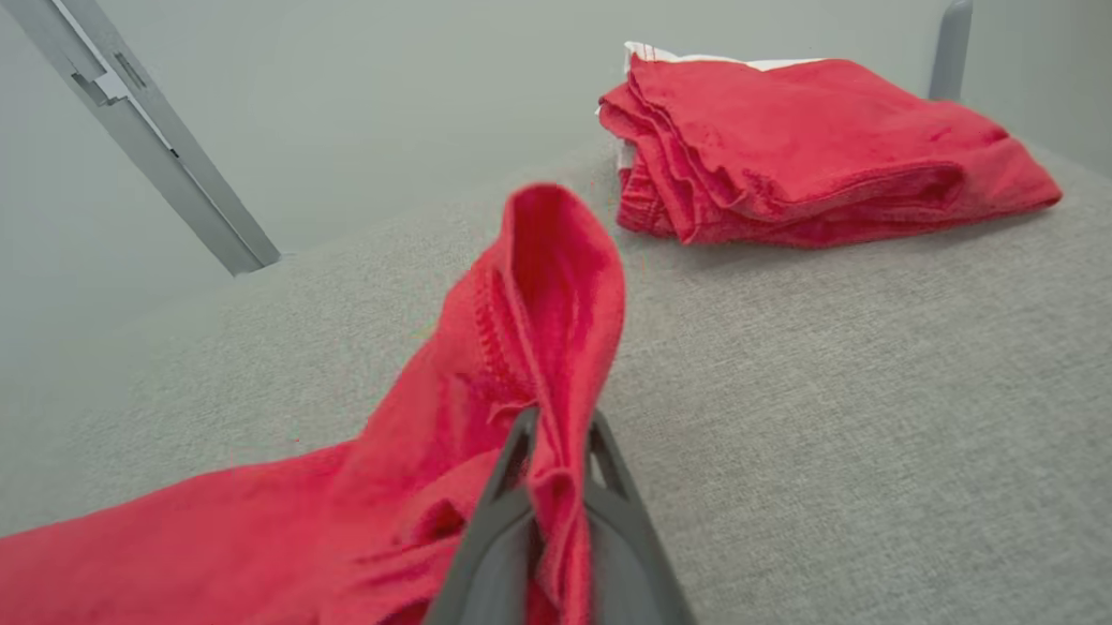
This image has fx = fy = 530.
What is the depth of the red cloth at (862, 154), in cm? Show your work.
Physical size ≈ 14.7 cm
Endpoints: (637, 150), (1031, 158)
Size in pixels = √((1031 - 637)² + (158 - 150)²) = 394 px
Distance = focal length × physical size / size in pixels = 530 × 14.7 / 394 = 19.8 cm
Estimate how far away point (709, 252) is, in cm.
22.9
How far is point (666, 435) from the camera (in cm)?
17.3
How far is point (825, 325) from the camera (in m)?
0.186
